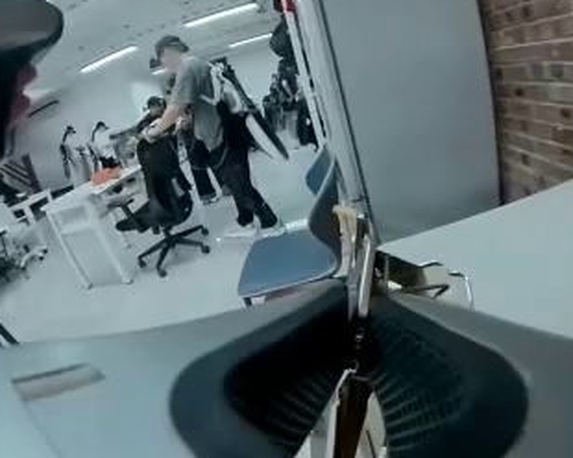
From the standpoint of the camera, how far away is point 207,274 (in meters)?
2.01

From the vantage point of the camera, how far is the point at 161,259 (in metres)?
2.28

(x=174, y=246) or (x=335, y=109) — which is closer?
(x=335, y=109)

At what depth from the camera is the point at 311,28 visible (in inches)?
23.12

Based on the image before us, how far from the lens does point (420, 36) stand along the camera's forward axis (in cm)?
56.8

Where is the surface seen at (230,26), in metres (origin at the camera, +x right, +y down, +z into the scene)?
(-0.899, -2.634, 3.189)

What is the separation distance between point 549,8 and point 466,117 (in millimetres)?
388

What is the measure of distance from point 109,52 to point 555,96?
466.5cm

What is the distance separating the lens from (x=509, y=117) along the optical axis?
657 millimetres

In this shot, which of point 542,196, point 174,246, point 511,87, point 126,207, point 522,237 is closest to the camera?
point 522,237

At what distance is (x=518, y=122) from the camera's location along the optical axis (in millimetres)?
621

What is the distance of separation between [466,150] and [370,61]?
0.41 m

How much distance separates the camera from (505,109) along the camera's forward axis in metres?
0.66

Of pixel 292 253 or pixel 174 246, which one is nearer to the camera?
pixel 292 253

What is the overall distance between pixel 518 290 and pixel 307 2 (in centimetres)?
75.5

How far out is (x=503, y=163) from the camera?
0.78 meters

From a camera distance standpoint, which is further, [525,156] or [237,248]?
[237,248]

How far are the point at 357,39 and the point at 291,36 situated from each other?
55.8cm

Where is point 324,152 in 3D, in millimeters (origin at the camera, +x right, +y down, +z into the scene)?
(142, -295, 1053)

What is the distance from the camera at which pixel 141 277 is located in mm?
2246

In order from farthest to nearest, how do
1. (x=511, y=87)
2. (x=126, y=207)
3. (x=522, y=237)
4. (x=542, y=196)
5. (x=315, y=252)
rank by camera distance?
(x=126, y=207) → (x=315, y=252) → (x=511, y=87) → (x=542, y=196) → (x=522, y=237)

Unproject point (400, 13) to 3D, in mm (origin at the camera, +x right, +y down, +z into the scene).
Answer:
(279, -560, 546)

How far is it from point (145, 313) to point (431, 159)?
189.8 centimetres
